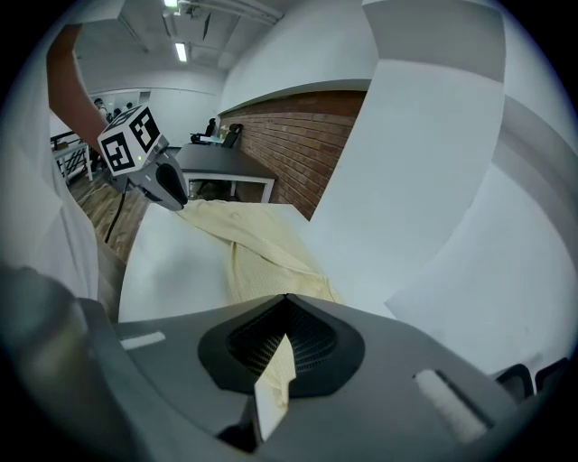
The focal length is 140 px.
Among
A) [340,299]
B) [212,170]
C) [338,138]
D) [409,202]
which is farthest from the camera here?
[212,170]

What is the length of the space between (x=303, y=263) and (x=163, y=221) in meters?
0.485

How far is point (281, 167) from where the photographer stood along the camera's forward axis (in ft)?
3.678

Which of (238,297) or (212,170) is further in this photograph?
(212,170)

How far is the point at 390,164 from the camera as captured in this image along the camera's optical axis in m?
0.300

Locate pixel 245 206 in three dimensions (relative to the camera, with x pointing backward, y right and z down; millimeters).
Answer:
(-597, -185, -102)

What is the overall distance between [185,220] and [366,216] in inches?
22.89

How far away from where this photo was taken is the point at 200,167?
0.935m

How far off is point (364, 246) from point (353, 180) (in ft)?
0.712

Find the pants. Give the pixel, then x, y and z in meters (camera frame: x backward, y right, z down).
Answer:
(243, 243), at (-0.416, -0.134, 0.046)

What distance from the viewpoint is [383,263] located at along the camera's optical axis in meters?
0.339

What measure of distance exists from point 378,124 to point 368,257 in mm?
407

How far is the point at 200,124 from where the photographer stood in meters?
2.817

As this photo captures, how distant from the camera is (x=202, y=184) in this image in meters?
1.969

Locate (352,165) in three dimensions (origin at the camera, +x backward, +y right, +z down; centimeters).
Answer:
(-39.7, 21.9, -20.7)

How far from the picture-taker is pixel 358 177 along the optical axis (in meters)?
0.388

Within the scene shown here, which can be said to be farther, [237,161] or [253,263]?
[237,161]

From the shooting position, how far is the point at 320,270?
0.436 metres
